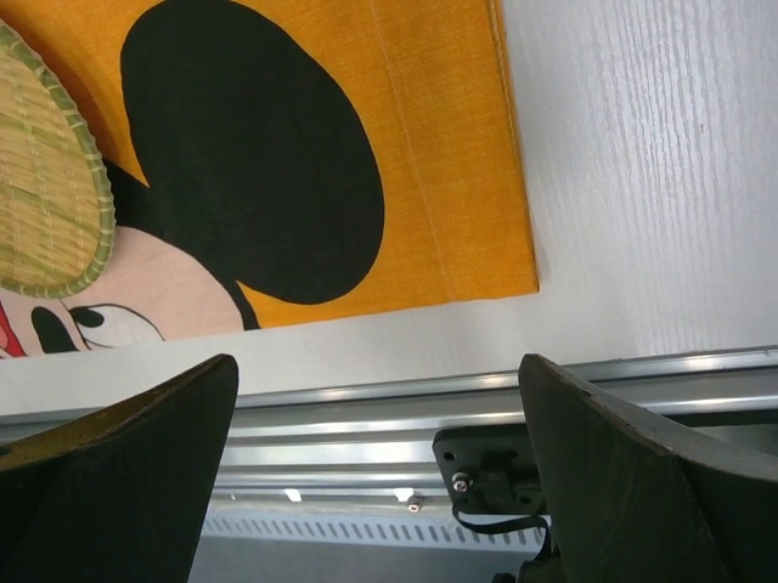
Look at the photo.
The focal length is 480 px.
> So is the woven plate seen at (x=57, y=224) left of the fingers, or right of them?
left
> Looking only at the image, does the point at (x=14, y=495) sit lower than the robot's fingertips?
yes
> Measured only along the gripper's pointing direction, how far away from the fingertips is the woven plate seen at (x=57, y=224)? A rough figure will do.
6 in
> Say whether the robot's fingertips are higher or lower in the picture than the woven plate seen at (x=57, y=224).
lower
